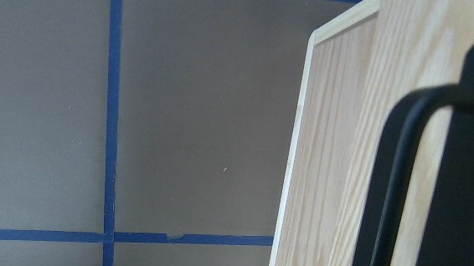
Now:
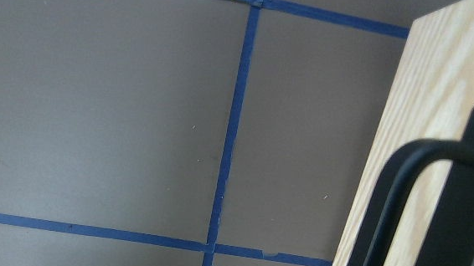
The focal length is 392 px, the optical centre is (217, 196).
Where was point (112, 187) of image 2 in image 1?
out of view
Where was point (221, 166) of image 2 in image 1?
[107, 147]
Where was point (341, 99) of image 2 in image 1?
[226, 62]
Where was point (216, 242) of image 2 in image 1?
[114, 230]
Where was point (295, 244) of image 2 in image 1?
[201, 223]
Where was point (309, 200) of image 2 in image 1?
[209, 174]
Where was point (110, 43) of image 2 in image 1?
out of view
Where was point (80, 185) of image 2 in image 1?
out of view
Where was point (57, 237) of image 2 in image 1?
out of view
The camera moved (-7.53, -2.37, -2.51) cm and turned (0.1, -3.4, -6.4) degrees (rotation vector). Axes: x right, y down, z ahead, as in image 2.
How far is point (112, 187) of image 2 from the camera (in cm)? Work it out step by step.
Match in image 1: out of view, so can't triangulate
Estimated depth ≈ 37.7 cm
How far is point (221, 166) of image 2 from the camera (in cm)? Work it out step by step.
Match in image 1: (107, 147)
Lens distortion: small
Without the rotation = (107, 147) rotated by (-0.1, 3.4, 6.4) degrees = (138, 138)
Parallax in x = 138 − 221 = -83 px
Pixels from centre = 138 − 217 = -79 px
Depth = (focal length × move right − pixels from centre × move ahead) ÷ parallax = (392 × (-7.53) − (-79) × (-2.51)) ÷ (-83) = (-2951.76 − 198.29) ÷ (-83) = -3150.05 ÷ (-83) = 38.0 cm
